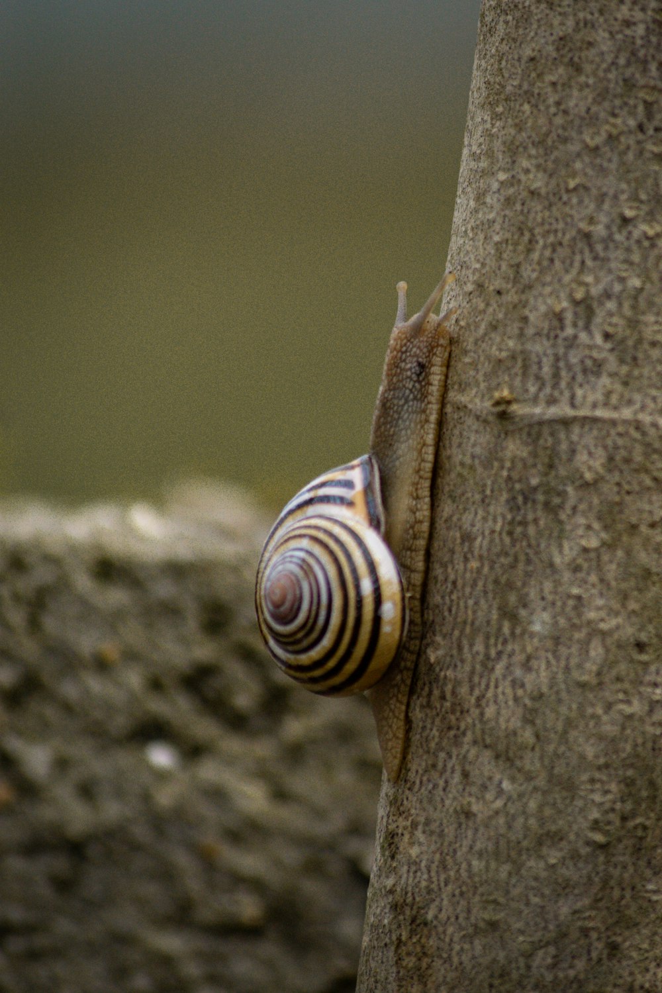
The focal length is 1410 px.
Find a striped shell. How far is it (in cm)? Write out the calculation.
Pixel: (332, 584)
Edge pixels: (329, 693), (334, 469)
Size in the image = √((334 - 329)² + (693 - 469)²) = 224 px
True size ≈ 2.0 cm
Distance from the camera = focal length × true size / size in the image = 1410 × 2.0 / 224 = 12.6 cm
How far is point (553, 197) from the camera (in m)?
0.11
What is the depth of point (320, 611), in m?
0.12
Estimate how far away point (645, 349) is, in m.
0.11
